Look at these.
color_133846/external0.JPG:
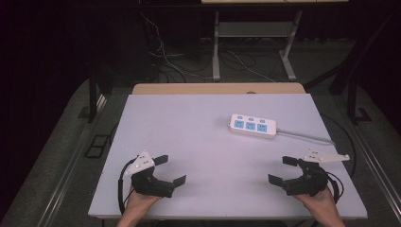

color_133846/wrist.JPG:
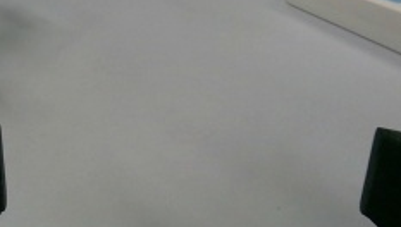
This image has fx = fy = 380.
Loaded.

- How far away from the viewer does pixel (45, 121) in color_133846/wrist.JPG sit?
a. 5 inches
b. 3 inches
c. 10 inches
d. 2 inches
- c. 10 inches
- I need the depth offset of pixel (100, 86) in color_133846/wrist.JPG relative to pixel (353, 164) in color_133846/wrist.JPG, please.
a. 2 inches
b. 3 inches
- b. 3 inches
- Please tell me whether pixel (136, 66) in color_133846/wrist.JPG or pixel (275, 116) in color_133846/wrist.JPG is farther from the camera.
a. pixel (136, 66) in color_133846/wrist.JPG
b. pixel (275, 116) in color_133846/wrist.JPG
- a. pixel (136, 66) in color_133846/wrist.JPG
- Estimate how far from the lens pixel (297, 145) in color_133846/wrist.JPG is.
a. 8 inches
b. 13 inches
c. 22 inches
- a. 8 inches
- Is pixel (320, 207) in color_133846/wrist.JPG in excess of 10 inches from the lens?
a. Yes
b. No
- b. No
